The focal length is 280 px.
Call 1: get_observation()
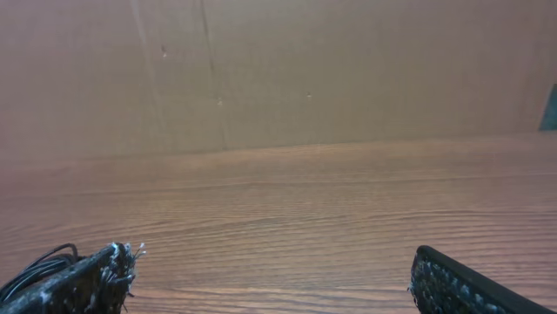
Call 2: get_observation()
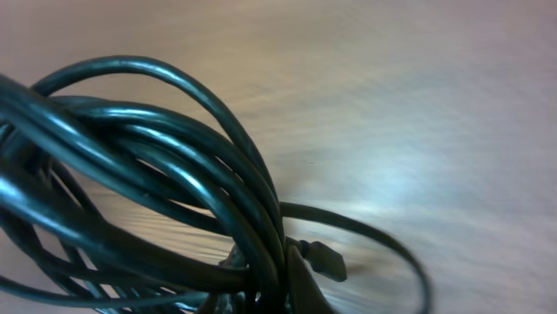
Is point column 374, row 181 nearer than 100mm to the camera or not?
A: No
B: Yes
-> A
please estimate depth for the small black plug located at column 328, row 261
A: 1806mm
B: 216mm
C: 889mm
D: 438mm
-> B
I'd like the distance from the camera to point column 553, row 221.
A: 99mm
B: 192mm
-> B
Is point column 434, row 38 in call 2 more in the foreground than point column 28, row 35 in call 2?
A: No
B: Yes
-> B
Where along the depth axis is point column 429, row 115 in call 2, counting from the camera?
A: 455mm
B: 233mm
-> B
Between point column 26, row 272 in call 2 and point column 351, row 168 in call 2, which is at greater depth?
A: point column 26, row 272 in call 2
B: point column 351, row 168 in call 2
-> A
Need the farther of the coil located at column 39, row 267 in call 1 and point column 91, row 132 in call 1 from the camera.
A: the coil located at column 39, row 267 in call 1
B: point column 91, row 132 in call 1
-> B
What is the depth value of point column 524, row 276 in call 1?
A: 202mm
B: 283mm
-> B
